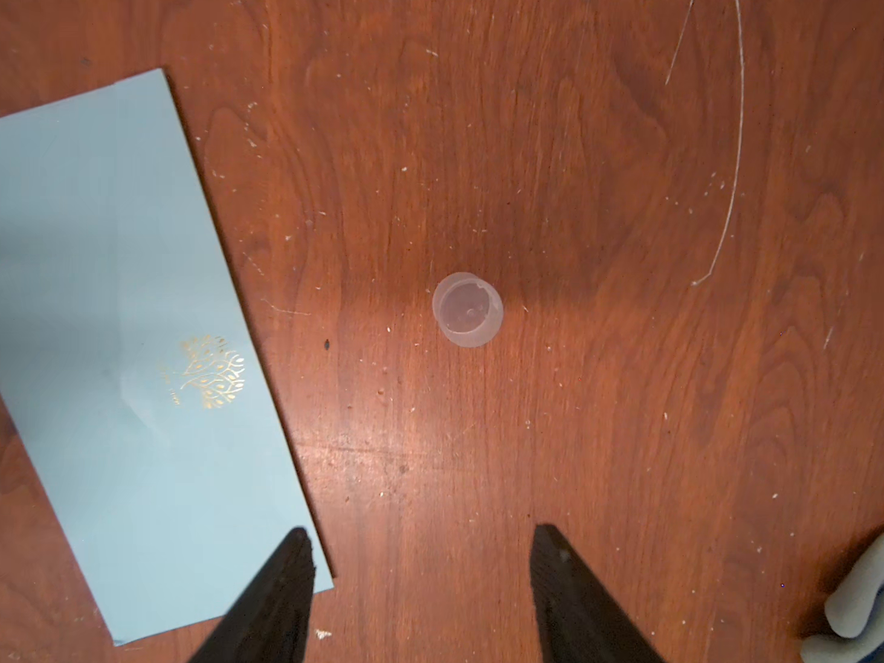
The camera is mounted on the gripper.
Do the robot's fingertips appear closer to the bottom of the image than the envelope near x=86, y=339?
Yes
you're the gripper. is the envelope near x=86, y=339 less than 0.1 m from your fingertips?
No
